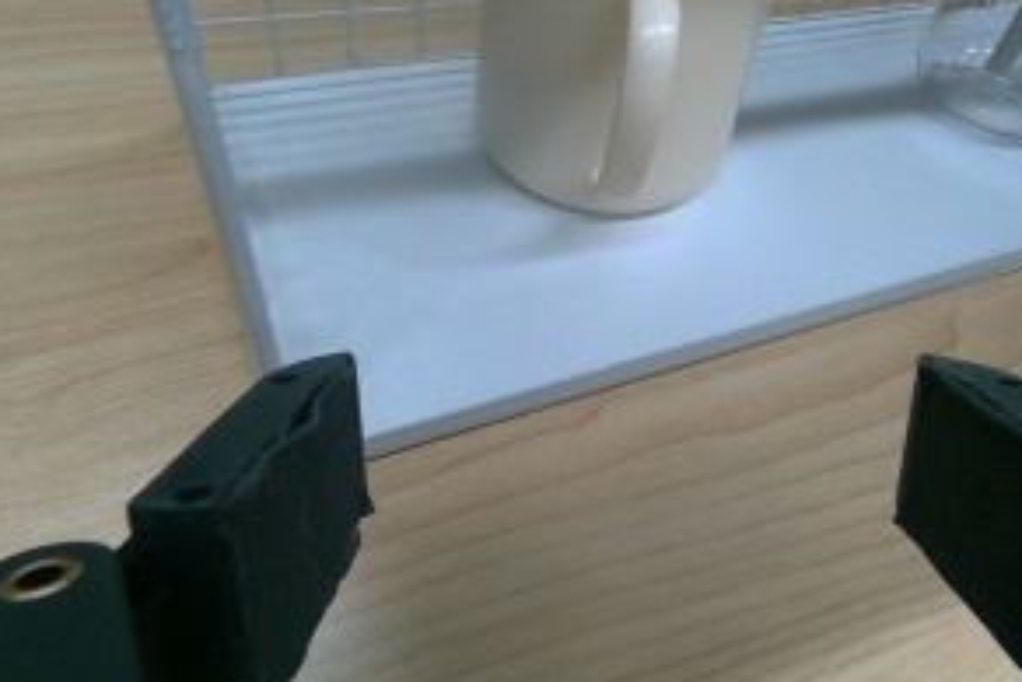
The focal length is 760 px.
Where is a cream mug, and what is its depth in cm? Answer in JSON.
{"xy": [579, 127], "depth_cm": 21.2}
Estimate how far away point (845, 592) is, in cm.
19.0
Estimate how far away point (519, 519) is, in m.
0.19
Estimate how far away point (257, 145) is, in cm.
24.1
